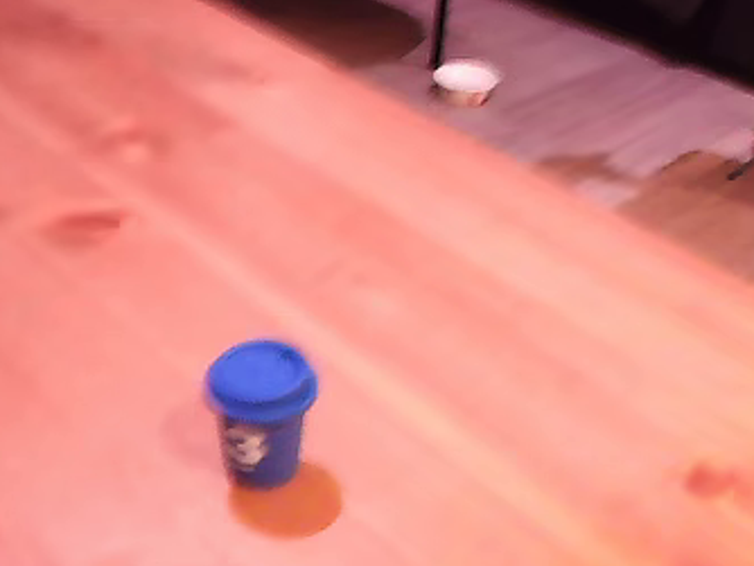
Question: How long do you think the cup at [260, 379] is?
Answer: 0.048 m

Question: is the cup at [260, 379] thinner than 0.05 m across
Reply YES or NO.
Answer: YES

